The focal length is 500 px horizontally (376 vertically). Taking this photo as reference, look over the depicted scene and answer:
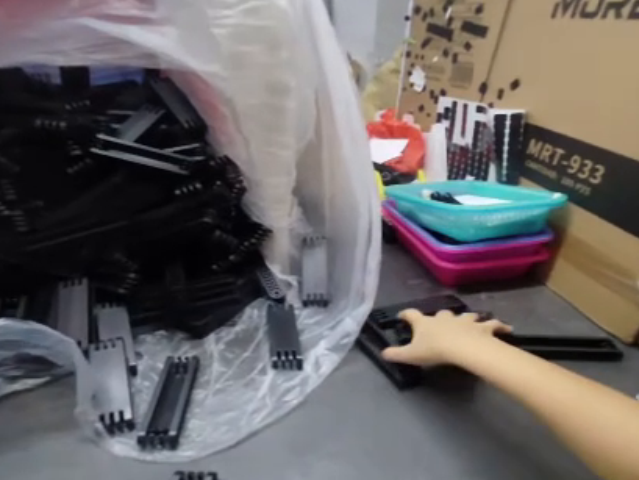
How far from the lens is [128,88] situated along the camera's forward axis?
32.20 inches

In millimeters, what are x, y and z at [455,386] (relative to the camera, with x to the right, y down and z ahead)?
(149, 213, 529)

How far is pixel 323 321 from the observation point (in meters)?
0.632

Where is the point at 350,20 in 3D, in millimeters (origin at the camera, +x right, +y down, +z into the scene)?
(118, -1083, 1954)

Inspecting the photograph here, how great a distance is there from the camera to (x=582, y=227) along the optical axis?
65.6cm

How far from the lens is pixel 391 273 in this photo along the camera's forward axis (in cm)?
78.3

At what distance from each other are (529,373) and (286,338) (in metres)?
0.293

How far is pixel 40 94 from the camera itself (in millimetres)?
766

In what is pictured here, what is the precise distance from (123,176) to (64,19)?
23.9 centimetres

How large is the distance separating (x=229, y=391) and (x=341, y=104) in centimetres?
41.2

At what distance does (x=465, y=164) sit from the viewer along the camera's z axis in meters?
0.969

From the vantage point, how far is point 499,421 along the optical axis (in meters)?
0.486

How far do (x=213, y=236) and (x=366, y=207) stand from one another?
200 mm

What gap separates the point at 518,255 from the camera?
715 millimetres

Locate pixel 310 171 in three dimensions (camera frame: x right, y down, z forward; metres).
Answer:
(-0.012, -0.122, 0.698)

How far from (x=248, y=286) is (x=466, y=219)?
12.55 inches

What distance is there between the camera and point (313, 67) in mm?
560
